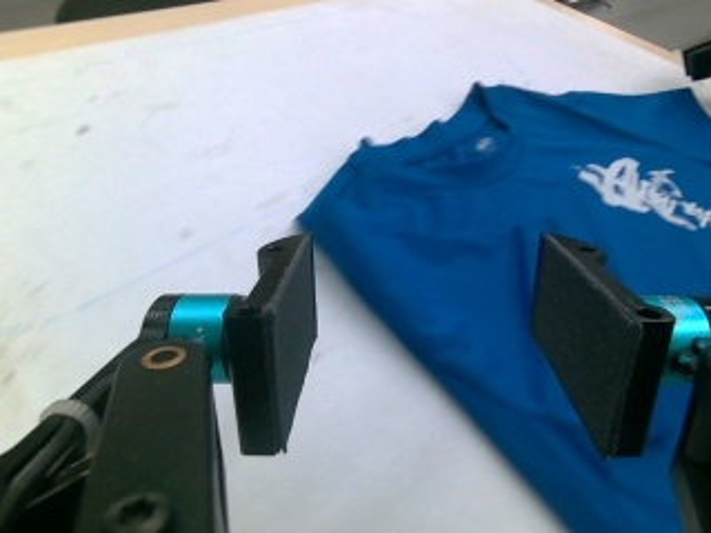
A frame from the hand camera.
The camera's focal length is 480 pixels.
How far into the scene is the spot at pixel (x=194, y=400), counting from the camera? 2.5 in
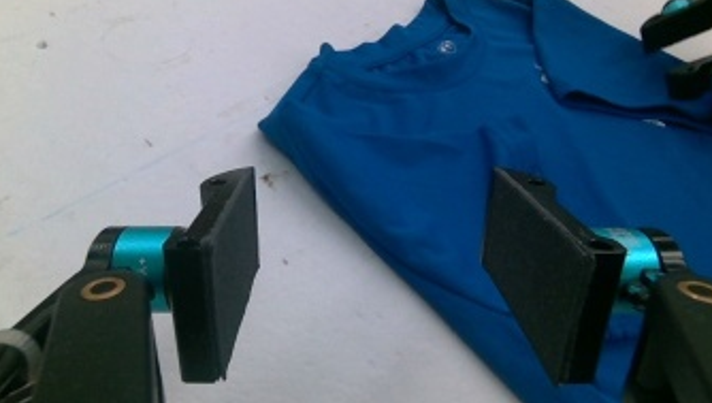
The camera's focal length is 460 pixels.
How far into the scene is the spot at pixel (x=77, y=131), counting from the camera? 8.1 in
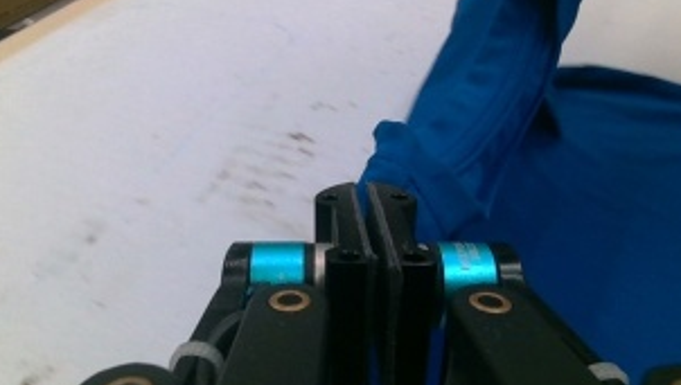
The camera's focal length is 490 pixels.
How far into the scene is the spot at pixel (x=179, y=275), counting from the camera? 8.7 in
